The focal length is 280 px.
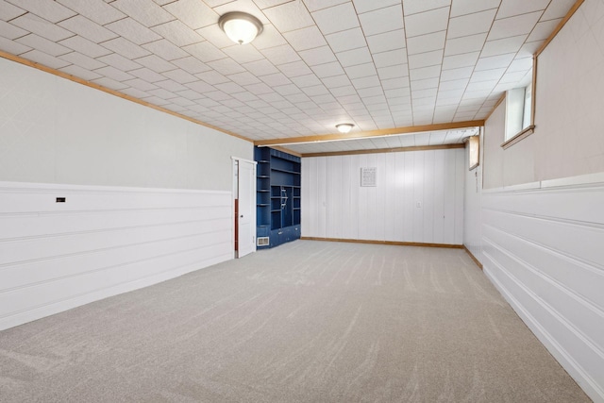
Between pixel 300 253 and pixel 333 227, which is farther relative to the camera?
pixel 333 227

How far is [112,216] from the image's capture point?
3.67 meters

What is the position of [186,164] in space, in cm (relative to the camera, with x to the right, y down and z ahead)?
(-198, -63, 483)

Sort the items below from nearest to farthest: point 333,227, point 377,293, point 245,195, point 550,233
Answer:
point 550,233 → point 377,293 → point 245,195 → point 333,227

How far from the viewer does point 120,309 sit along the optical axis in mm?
3213

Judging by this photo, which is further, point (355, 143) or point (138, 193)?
point (355, 143)

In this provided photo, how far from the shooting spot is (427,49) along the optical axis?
2.68 m

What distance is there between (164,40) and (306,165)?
6.53 metres

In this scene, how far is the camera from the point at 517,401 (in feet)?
5.72

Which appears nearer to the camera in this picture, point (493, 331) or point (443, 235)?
point (493, 331)

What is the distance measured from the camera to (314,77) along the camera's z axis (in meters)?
3.31

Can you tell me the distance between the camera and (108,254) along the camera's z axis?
361 centimetres

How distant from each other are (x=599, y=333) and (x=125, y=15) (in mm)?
3926

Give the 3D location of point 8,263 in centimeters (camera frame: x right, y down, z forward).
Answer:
(-287, 61, 274)

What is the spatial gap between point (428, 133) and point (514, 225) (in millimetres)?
3320

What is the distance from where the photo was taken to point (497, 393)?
5.95 feet

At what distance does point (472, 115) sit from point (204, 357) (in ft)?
17.1

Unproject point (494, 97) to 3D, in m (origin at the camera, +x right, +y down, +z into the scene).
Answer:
(2.71, -1.46, 3.95)

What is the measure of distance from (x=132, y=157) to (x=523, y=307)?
506 centimetres

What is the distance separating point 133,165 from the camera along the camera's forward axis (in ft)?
12.9

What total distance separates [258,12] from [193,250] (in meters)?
3.99

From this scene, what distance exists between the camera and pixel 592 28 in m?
1.88

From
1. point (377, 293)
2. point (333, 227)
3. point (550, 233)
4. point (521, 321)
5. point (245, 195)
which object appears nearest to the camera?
point (550, 233)
